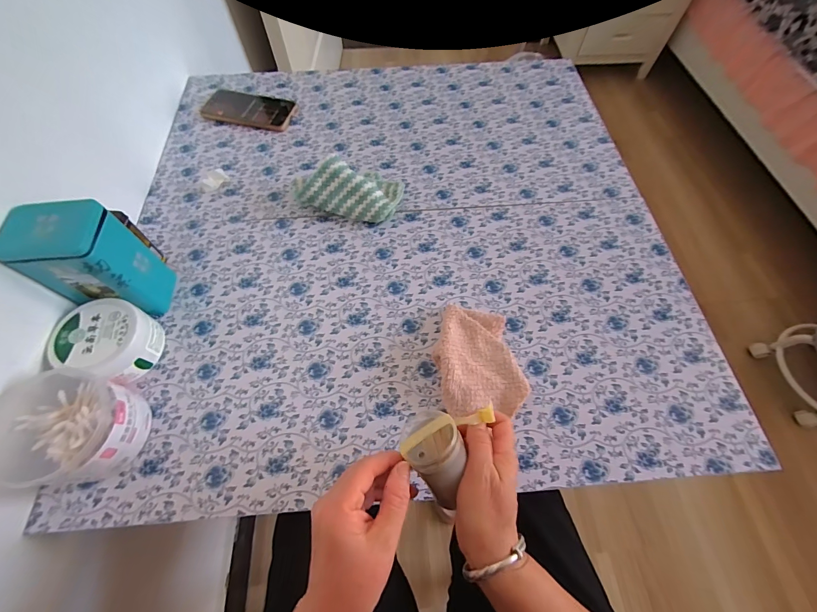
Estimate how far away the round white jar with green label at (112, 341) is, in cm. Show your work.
Edges: (46, 344), (165, 343)
Actual size parallel to the image plane ≈ 13.9 cm
Size in pixels = √((165 - 46)² + (344 - 343)²) = 119 px
Focal length ≈ 350 px
Distance = focal length · actual size / size in pixels = 350 · 13.9 / 119 = 40.9 cm
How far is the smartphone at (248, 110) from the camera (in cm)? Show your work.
Edges: (205, 103), (290, 117)
Actual size parallel to the image plane ≈ 15.9 cm
Size in pixels = √((290 - 205)² + (117 - 103)²) = 86 px
Distance = focal length · actual size / size in pixels = 350 · 15.9 / 86 = 64.7 cm
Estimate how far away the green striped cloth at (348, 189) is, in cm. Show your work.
Edges: (298, 178), (391, 216)
Actual size parallel to the image plane ≈ 15.2 cm
Size in pixels = √((391 - 298)² + (216 - 178)²) = 100 px
Distance = focal length · actual size / size in pixels = 350 · 15.2 / 100 = 53.2 cm
